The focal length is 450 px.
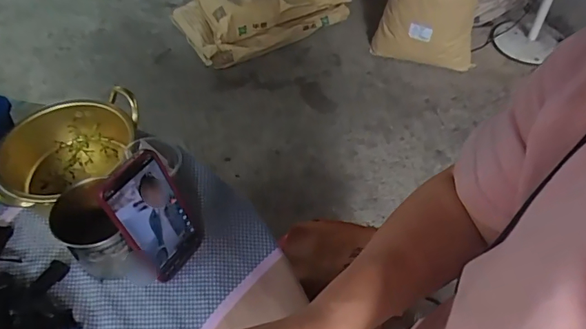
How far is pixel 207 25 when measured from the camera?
211.3 cm

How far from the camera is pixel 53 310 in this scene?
0.524 metres

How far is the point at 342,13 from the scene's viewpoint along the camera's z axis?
92.25 inches

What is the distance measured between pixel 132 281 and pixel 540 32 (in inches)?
90.56

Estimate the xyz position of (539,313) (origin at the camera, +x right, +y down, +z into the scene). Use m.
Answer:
(0.105, 0.064, 0.193)

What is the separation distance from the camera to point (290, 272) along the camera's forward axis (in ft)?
1.872

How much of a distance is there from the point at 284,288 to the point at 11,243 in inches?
14.09

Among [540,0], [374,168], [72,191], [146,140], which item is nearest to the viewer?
[72,191]

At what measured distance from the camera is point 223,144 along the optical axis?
1.752 metres

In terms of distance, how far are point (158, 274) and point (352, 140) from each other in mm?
1371

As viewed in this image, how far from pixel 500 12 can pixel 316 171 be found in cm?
150.7

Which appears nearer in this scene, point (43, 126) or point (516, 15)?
point (43, 126)

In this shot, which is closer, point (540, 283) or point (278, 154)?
point (540, 283)

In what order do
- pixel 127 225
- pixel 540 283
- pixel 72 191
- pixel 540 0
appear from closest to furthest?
pixel 540 283 < pixel 127 225 < pixel 72 191 < pixel 540 0

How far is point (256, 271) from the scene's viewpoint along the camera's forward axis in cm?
55.6

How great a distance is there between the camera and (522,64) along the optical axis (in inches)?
85.05

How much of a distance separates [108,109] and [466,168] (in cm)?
52.8

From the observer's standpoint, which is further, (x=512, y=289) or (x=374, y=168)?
(x=374, y=168)

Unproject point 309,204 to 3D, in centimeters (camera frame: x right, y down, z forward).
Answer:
(5.7, 14.1, 158.5)

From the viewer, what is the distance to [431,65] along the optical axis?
210.7 centimetres

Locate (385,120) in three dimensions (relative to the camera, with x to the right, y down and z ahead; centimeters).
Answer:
(36.5, -17.6, 180.3)

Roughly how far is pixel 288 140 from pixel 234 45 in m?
0.590

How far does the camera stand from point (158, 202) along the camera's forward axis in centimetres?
50.9
